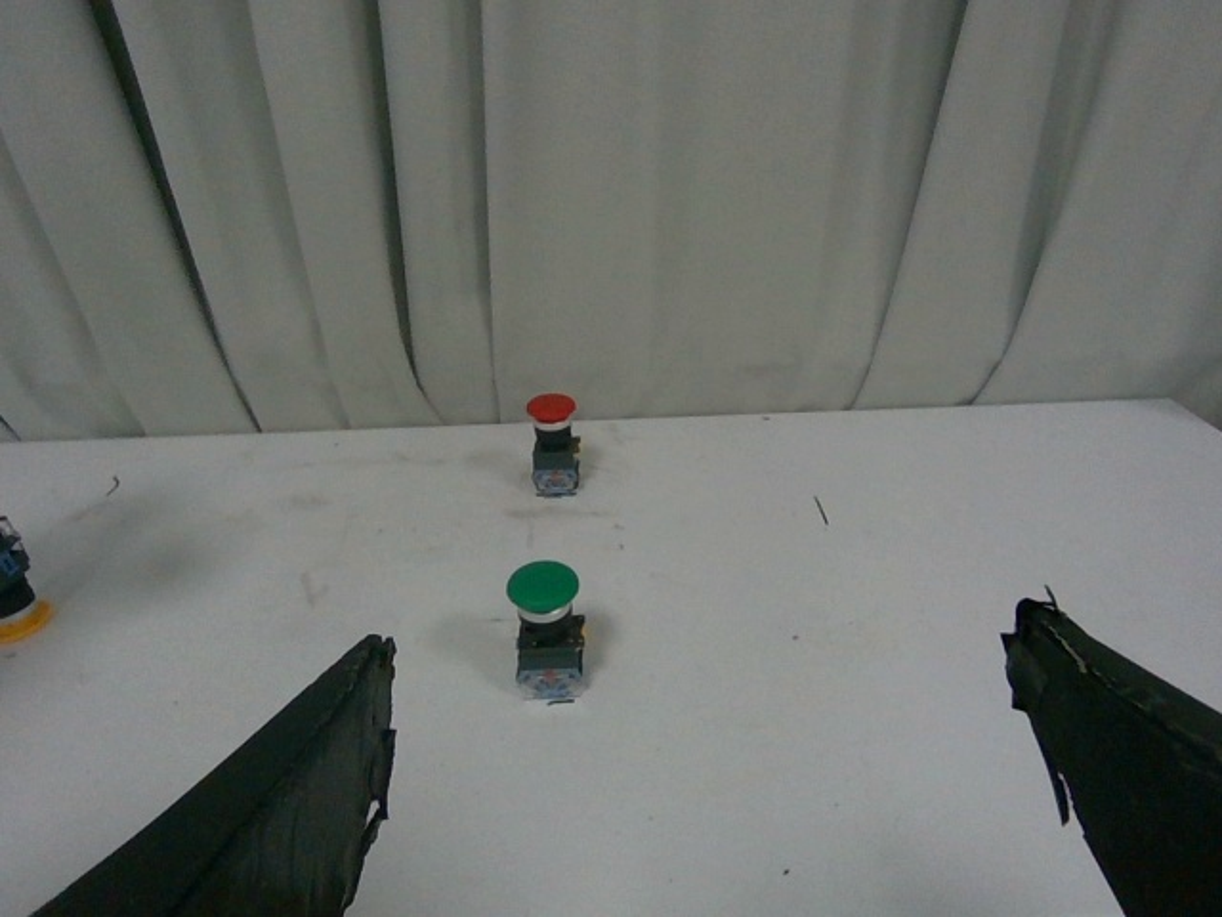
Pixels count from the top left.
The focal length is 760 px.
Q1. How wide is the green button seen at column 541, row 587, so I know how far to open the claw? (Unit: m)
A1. About 0.04 metres.

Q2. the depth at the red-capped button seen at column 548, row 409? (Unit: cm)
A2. About 58 centimetres.

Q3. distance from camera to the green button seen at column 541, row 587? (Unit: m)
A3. About 0.40 metres.

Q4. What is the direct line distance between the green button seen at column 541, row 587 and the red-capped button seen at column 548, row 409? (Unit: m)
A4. About 0.21 metres.

